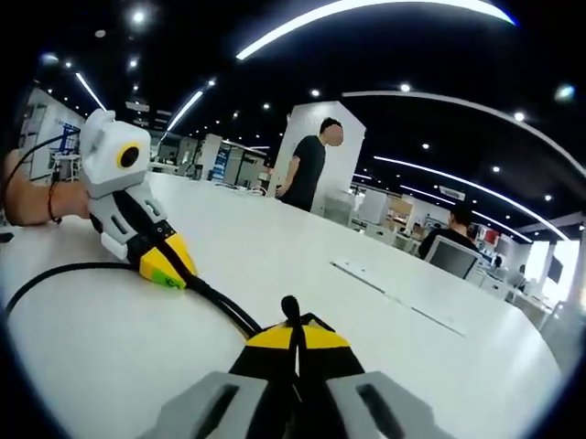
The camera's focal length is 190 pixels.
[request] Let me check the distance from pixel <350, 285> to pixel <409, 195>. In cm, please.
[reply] 615.1
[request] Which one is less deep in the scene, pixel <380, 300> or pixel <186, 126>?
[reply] pixel <380, 300>
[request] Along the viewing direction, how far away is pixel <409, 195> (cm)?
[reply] 518.5
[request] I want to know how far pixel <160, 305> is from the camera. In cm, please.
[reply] 12.2
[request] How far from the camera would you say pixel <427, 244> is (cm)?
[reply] 114.5
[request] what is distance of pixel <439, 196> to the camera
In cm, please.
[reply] 464.5
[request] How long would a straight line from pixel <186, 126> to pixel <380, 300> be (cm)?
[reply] 676.7
